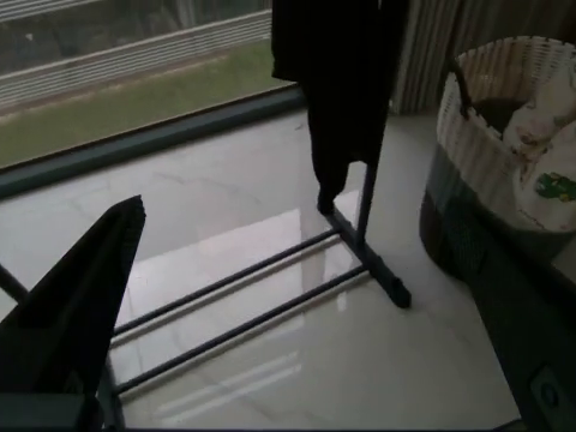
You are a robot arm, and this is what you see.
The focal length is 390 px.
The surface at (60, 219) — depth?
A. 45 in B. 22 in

A

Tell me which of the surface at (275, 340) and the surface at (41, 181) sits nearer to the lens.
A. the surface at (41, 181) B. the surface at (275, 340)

B

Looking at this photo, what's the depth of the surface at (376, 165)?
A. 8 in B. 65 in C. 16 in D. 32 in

D

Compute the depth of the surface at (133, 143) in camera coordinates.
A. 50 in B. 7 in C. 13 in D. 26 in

A

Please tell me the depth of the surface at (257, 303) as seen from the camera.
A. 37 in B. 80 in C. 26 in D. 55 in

A

